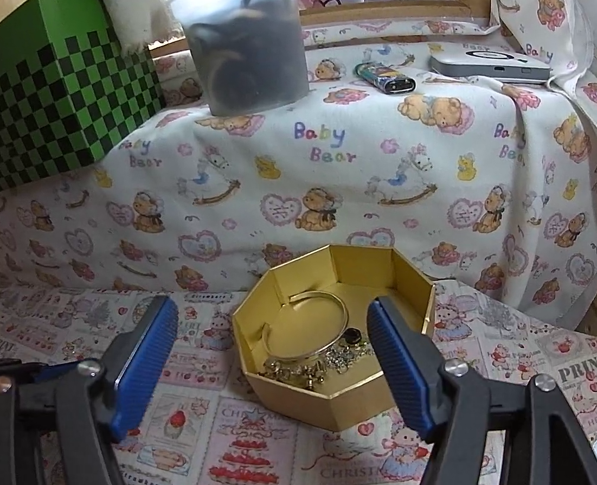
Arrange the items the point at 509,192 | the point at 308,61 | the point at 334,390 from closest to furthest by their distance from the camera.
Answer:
the point at 334,390 < the point at 509,192 < the point at 308,61

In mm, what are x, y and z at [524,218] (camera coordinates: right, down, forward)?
(157, -13, 191)

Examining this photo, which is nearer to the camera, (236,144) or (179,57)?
(236,144)

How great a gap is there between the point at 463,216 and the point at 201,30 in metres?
0.21

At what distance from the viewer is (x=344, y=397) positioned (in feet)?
0.47

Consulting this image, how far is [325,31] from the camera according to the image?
24.3cm

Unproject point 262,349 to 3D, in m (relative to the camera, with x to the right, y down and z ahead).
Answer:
(-0.023, 0.073, 0.218)

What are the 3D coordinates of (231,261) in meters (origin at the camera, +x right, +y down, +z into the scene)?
(-0.052, 0.015, 0.258)

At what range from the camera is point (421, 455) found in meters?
0.14

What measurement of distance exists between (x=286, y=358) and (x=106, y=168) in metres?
0.19

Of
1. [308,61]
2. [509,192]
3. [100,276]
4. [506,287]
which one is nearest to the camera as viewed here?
[509,192]

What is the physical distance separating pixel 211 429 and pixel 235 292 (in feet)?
0.40

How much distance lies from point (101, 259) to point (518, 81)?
1.260ft

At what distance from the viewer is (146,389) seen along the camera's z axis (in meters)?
0.08

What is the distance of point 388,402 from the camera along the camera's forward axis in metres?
0.16

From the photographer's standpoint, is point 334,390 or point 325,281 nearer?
point 334,390

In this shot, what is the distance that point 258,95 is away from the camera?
19.7 cm

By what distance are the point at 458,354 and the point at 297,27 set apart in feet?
0.79

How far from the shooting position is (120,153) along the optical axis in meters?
0.21

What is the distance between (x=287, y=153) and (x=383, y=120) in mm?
61

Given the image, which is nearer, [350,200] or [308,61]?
[350,200]

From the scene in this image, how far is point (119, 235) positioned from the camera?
0.26m

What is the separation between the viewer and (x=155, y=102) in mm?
266
